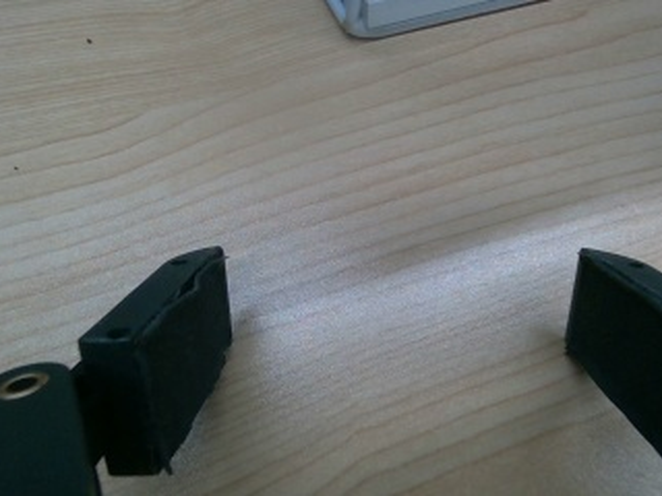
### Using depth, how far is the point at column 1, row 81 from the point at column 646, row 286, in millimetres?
roughly 187 millimetres

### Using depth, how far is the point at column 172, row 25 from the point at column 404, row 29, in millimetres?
roughly 82 millimetres

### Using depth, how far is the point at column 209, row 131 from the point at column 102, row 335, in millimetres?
roughly 87 millimetres

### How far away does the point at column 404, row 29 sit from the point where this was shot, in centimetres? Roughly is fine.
roughly 15 centimetres

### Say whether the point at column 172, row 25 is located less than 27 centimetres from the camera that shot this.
yep

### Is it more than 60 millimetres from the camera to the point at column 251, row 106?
yep

